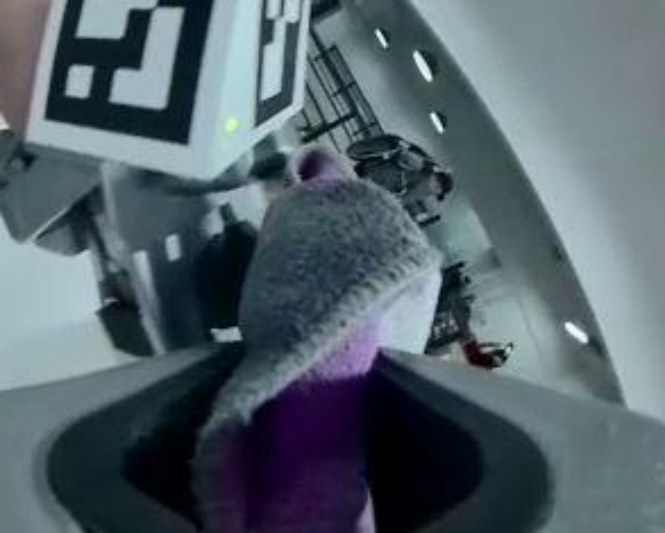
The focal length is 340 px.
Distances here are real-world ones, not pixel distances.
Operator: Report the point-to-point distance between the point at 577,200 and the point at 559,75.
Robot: About 118 cm.
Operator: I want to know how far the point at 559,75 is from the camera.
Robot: About 259 cm.
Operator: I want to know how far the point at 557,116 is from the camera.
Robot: About 271 cm.
